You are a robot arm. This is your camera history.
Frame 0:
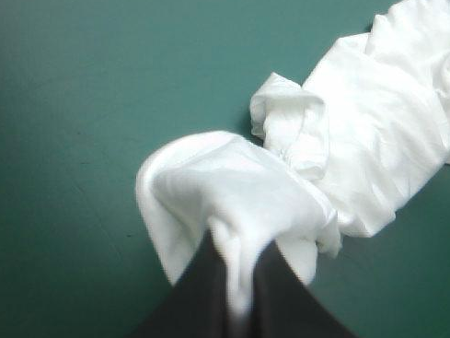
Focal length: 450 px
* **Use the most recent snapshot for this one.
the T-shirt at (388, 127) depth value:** 33 cm.
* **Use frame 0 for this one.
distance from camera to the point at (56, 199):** 33 cm.
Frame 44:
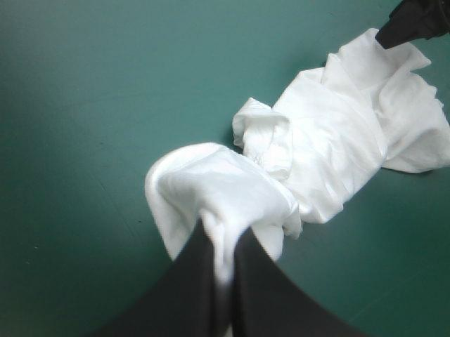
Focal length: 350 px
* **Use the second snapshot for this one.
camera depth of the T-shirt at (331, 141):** 34 cm.
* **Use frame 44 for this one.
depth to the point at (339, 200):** 33 cm.
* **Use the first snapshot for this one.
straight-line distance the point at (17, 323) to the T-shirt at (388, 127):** 29 cm.
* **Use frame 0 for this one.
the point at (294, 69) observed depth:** 38 cm.
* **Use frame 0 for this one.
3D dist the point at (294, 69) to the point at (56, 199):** 22 cm.
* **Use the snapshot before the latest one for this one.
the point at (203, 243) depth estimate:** 11 cm.
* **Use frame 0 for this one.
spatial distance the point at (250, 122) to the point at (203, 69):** 6 cm.
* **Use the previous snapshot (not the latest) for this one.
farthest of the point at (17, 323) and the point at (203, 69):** The point at (203, 69).
